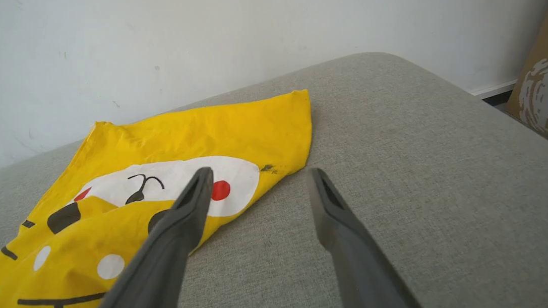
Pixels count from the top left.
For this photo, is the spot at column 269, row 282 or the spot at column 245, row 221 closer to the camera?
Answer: spot at column 269, row 282
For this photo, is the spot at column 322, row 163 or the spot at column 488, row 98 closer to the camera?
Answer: spot at column 322, row 163
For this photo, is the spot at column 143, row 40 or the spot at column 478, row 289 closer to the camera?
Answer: spot at column 478, row 289
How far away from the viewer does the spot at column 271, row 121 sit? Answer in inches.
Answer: 11.5
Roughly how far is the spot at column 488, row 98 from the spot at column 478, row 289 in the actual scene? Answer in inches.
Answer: 30.4
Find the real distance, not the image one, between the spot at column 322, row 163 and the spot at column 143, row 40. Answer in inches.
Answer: 17.1
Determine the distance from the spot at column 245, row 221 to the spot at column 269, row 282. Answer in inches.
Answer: 2.1
